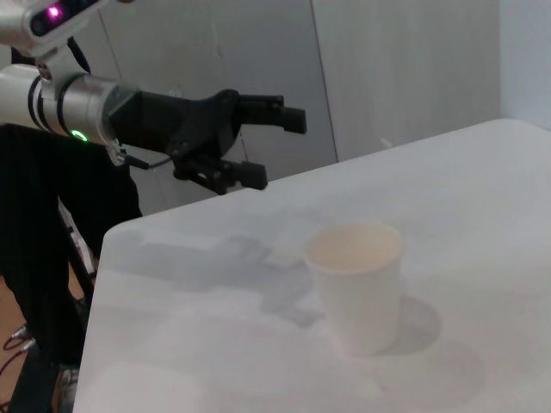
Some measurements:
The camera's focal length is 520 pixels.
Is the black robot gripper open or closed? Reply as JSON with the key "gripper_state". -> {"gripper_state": "open"}
For this image, determine the depth of the spot at pixel x=349, y=78. Use cm. -> 183.2
Which one's further back, the spot at pixel x=525, y=62 or the spot at pixel x=279, y=140? -> spot at pixel x=279, y=140
If I'm looking through this camera, how far away is the cup located at x=355, y=280 (cm)? -> 36.0
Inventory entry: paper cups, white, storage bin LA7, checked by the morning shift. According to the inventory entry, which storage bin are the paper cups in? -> The paper cups are in storage bin LA7.
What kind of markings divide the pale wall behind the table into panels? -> Thin dark seam lines
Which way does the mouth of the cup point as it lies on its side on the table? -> The cup isn't lying on its side; it stands upright with its mouth facing up.
Find the distance between the spot at pixel x=421, y=211 and the camera. Use cm. -> 58.3
